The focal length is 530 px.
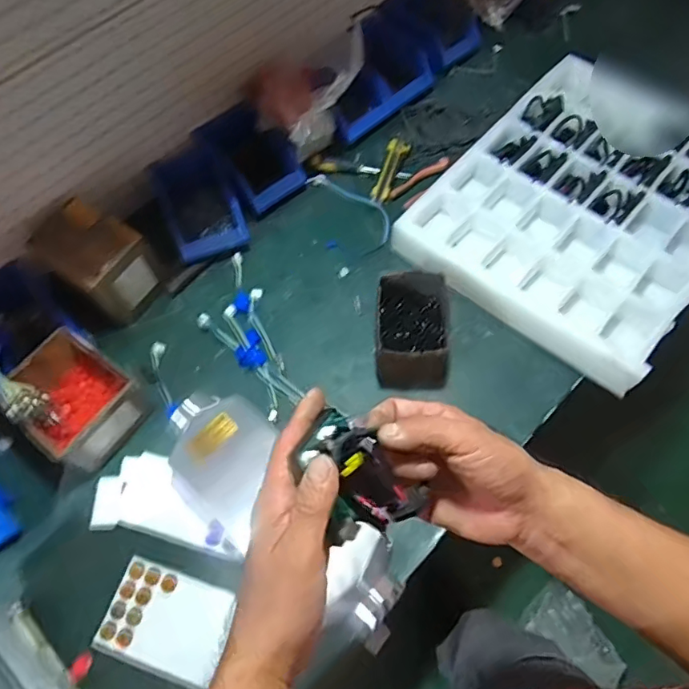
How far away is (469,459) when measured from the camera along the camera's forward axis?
1.167 ft

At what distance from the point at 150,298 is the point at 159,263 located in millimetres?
58

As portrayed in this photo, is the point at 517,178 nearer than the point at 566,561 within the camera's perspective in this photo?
No

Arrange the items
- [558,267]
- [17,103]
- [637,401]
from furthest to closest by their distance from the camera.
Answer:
[637,401] > [558,267] > [17,103]

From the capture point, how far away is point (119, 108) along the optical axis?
795 millimetres

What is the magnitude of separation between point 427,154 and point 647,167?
0.377m

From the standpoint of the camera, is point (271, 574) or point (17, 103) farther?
point (17, 103)

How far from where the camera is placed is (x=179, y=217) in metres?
0.931

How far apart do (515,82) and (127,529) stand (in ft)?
3.436

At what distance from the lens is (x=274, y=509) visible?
333 mm

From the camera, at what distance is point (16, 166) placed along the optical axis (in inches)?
29.94

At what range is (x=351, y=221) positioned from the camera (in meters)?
0.933

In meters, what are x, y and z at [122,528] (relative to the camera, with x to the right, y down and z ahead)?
(-0.308, 0.256, 0.733)

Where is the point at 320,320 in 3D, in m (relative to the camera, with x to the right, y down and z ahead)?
(-0.039, -0.039, 0.868)

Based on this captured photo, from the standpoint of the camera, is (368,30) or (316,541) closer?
(316,541)

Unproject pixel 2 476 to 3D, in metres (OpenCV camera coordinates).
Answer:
(-0.502, 0.193, 0.773)

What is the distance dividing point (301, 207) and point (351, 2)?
44.0cm

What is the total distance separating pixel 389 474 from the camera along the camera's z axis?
383mm

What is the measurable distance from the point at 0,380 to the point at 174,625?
0.398 meters

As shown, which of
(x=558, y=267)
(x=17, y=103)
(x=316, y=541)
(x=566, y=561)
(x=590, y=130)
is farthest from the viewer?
(x=590, y=130)

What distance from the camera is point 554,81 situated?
950 mm

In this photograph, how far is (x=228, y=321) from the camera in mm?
851

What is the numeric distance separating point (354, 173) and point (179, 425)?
1.769 feet
